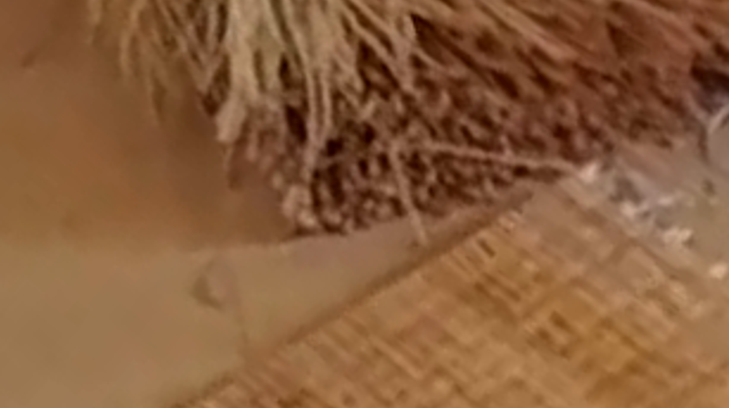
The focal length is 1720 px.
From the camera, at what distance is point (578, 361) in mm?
1382

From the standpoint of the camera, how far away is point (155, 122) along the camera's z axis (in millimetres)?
1563

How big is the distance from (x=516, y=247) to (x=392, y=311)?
0.464ft

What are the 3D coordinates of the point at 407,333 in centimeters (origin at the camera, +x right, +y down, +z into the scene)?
(3.5, 10.5, 139.1)

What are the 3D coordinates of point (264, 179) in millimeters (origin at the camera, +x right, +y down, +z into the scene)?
(-87, -22, 1496)

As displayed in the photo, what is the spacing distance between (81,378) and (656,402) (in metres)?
0.474

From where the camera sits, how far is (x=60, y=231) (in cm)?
152.4

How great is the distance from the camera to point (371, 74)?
4.932 feet

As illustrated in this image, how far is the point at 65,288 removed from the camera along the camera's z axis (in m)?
1.466

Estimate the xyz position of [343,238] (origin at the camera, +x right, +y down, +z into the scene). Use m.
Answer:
(-0.019, 0.031, 1.540)

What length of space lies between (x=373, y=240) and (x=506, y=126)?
16.0cm

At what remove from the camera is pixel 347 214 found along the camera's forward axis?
1538 mm

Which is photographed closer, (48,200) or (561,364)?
(561,364)

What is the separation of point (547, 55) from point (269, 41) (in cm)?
26.6

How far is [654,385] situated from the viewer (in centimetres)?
135.9

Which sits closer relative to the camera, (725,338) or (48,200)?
(725,338)

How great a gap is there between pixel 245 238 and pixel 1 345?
233 mm

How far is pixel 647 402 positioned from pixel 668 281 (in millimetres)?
151

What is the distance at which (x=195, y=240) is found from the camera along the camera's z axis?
1491 mm

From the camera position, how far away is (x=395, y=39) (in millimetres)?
1499
